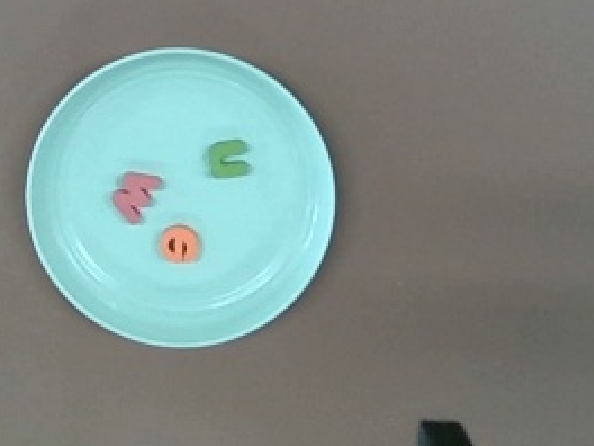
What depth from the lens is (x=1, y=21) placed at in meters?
0.540

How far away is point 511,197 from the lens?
23.48 inches

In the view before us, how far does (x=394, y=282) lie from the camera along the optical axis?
608mm

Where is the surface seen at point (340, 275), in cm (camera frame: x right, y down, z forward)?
(2.9, 3.5, 60.4)

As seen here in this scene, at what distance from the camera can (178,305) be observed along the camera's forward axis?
595 millimetres

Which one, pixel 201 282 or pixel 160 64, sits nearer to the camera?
pixel 160 64

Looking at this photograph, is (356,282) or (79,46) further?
(356,282)

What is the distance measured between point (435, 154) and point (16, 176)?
27.9 cm

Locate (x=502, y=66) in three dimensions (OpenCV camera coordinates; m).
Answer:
(0.133, -0.102, 0.571)

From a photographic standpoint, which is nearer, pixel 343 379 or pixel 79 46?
pixel 79 46

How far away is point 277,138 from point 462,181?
12.7 cm

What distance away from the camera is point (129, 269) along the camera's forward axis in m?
0.588

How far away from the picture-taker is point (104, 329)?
604 millimetres

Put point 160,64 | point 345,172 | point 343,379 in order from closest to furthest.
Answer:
point 160,64
point 345,172
point 343,379

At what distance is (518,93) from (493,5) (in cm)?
6.0

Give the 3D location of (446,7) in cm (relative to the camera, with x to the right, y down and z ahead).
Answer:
(9.6, -13.9, 55.8)

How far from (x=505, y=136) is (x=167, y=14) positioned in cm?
23.6

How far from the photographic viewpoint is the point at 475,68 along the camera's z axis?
1.871 ft

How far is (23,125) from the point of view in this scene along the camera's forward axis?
56.0cm

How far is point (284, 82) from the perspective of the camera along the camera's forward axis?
1.851 ft

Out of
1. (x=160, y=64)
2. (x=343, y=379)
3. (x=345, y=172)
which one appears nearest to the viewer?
(x=160, y=64)

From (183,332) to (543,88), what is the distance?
0.287 m

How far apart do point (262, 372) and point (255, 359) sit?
1.1 cm
